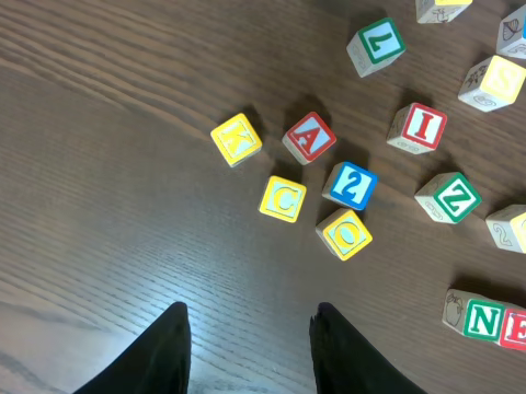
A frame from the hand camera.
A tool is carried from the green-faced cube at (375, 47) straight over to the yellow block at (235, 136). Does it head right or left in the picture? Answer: left
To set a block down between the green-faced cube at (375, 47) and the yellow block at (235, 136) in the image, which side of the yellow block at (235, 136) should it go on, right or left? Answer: right
